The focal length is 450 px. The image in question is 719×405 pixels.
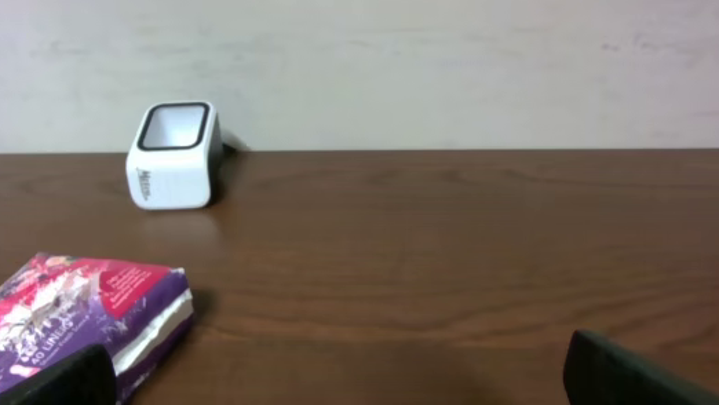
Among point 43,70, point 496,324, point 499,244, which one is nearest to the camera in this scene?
point 496,324

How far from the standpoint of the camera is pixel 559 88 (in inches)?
22.09

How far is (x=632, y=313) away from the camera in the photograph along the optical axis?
0.34m

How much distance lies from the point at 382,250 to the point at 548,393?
17.9 cm

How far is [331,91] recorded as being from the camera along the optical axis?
0.57m

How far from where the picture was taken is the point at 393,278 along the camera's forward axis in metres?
0.37

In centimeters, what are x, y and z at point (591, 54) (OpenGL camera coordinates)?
(26.9, 17.2, -54.1)

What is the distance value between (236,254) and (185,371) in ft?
0.44

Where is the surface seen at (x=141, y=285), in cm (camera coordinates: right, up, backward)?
(-14.3, -5.5, -28.3)

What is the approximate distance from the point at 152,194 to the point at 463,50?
1.283ft

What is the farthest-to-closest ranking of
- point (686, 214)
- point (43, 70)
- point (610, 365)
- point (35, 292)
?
point (43, 70), point (686, 214), point (35, 292), point (610, 365)

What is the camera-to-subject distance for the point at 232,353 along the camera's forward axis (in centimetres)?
30.6

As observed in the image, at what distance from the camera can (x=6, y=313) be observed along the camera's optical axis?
25.8 centimetres

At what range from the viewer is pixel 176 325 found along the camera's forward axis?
0.29 m

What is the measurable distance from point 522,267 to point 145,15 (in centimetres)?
50.7

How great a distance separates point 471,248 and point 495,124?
235mm

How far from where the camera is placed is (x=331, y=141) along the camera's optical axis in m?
0.60

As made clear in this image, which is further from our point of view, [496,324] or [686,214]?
[686,214]

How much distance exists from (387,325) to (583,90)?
40.9cm

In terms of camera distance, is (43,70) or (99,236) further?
(43,70)

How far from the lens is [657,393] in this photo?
0.236ft

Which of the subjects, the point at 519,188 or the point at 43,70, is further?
the point at 43,70

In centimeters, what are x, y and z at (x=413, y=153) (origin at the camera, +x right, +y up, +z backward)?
(7.0, 6.3, -59.2)
